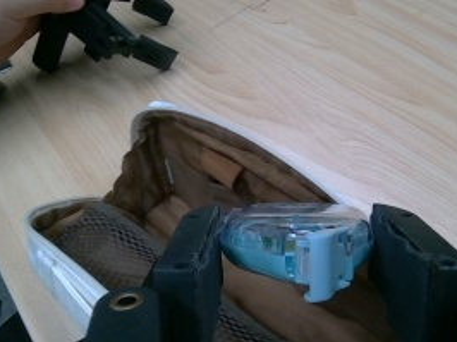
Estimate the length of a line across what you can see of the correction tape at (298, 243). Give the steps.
Actual span ≈ 3.6 cm
Opposite edges: (224, 252), (368, 252)
Span in pixels = 368 - 224 = 144 px
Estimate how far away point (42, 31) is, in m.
0.340
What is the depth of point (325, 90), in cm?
34.9
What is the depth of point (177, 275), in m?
0.071
